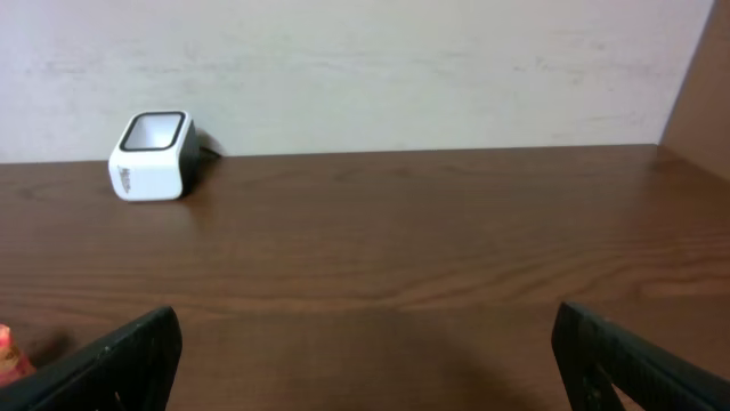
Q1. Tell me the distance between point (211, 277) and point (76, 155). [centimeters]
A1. 42.5

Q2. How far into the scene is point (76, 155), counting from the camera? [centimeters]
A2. 59.4

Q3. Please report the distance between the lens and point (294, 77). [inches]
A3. 21.9

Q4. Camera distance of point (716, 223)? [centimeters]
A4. 43.0

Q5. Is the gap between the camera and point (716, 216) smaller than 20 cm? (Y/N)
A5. N

